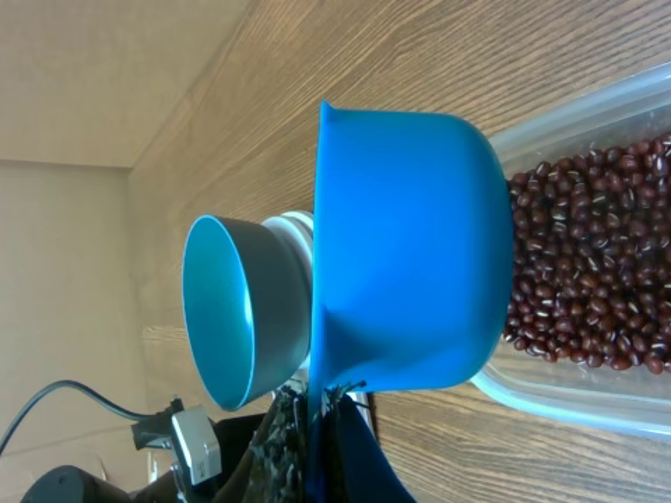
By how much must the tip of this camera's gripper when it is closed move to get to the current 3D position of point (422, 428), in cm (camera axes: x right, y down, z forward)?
(6.6, 9.6, 24.1)

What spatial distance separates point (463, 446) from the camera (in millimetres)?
305

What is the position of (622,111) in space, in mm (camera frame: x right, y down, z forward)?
(93, -46, 148)

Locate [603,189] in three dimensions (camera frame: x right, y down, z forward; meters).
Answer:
(0.109, -0.025, 0.186)

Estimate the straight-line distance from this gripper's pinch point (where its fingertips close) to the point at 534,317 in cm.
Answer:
14.8

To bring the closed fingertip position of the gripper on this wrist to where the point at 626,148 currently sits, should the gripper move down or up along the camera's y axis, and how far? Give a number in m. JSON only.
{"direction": "up", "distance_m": 0.075}

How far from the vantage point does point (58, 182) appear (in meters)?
0.957

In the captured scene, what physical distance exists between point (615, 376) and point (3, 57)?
71.0 cm

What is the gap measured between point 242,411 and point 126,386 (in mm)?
596

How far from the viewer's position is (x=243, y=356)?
440 millimetres

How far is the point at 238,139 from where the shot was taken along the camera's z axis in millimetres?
561

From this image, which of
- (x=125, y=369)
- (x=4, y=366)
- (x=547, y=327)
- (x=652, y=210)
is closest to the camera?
(x=652, y=210)

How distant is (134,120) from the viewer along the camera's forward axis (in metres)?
0.780

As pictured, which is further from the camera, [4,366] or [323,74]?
[4,366]

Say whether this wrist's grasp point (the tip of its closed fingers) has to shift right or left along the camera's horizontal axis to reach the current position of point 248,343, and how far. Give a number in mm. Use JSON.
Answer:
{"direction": "left", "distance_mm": 85}

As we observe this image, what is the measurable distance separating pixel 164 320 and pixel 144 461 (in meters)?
0.411

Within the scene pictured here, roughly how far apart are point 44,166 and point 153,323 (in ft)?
1.324

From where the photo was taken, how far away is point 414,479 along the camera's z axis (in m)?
0.346

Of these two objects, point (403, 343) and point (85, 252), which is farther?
point (85, 252)

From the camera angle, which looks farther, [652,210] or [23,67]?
[23,67]

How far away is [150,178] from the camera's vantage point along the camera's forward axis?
913 millimetres

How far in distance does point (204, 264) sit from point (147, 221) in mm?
582

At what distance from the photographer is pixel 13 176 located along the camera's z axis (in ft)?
2.969

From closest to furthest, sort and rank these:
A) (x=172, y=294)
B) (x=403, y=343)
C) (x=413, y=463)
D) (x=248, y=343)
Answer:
(x=403, y=343)
(x=413, y=463)
(x=248, y=343)
(x=172, y=294)

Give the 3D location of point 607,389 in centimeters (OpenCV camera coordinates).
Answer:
(11.6, 5.9, 19.5)

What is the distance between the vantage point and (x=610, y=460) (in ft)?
0.754

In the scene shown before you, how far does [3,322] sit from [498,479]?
3.226 ft
